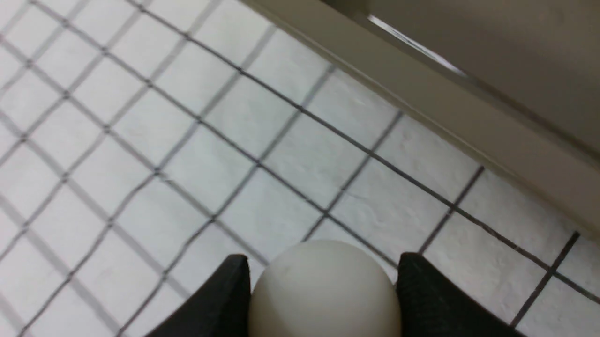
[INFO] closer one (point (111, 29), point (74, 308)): point (74, 308)
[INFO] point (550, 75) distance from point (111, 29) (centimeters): 25.0
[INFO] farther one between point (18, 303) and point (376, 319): point (18, 303)
